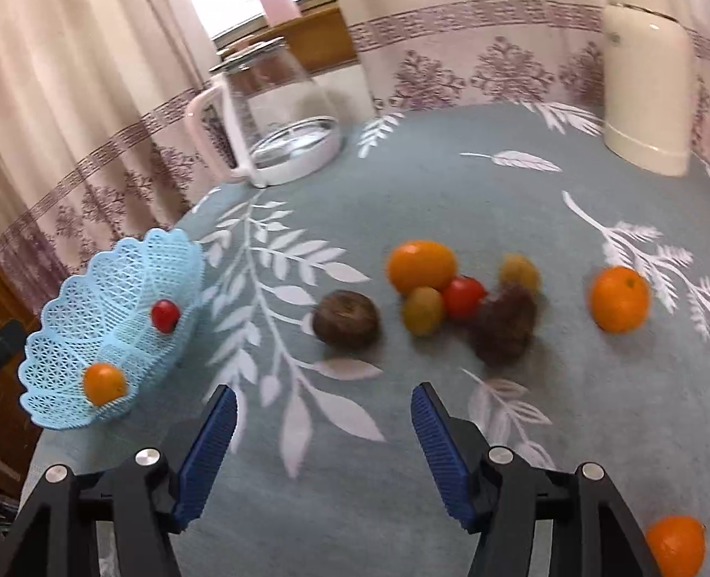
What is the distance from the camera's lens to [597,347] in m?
0.15

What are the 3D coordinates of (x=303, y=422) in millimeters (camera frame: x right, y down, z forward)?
(-28, 75, 176)

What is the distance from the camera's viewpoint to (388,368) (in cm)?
18.8

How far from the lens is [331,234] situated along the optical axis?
29.7cm

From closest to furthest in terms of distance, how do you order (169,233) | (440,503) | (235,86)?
(440,503)
(169,233)
(235,86)

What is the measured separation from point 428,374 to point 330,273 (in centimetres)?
11.8

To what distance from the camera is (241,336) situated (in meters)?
0.24

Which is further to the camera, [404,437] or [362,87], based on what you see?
[362,87]

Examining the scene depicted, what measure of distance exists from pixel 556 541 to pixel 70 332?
1.282 feet

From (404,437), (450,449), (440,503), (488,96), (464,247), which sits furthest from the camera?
(488,96)

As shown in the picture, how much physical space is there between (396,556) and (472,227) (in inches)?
8.98

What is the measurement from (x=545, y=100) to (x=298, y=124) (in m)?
0.41

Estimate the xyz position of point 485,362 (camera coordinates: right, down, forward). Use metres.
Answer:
(0.072, 0.039, 0.172)

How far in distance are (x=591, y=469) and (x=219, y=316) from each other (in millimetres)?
268

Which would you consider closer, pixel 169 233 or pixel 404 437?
pixel 404 437

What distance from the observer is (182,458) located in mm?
68

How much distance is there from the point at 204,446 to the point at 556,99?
62.2 centimetres

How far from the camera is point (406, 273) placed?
0.673 ft

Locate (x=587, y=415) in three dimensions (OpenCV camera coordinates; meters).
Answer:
(0.118, 0.061, 0.130)

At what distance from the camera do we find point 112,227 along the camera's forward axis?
2.713 feet

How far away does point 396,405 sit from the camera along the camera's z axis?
0.17 metres

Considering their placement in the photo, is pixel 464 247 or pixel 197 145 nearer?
pixel 464 247

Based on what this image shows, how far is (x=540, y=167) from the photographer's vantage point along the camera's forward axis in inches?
11.19
